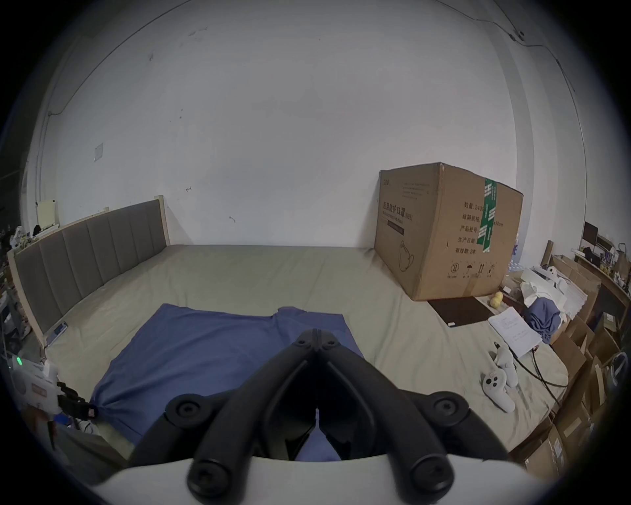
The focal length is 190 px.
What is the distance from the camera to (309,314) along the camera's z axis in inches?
20.29

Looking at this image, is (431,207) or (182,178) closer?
(431,207)

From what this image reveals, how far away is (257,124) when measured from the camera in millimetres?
924

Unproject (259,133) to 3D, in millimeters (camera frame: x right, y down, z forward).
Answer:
(-335, -717, 948)

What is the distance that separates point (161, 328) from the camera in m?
0.409

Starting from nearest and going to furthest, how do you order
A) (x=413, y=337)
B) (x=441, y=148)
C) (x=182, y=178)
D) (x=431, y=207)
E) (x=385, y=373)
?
(x=385, y=373) → (x=413, y=337) → (x=431, y=207) → (x=441, y=148) → (x=182, y=178)

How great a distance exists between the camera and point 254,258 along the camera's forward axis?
954mm

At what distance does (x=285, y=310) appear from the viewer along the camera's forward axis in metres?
0.513

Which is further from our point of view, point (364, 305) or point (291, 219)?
point (291, 219)

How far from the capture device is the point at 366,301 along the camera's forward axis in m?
0.619

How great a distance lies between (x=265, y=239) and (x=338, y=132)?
811 mm

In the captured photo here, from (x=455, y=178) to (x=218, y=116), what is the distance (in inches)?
51.77

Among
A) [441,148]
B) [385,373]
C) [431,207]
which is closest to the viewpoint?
[385,373]

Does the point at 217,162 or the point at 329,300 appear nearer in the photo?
the point at 329,300

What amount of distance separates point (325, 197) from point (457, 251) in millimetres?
783

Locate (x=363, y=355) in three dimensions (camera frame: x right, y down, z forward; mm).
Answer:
(116, 246, 396)

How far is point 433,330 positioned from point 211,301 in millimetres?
730

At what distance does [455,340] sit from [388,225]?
66.2 centimetres

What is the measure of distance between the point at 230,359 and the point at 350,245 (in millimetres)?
995

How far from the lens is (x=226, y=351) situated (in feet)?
1.266

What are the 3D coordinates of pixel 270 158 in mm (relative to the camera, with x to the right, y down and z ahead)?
(-266, -564, 1006)

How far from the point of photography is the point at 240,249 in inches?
43.12

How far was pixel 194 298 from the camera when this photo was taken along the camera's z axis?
1.904 feet
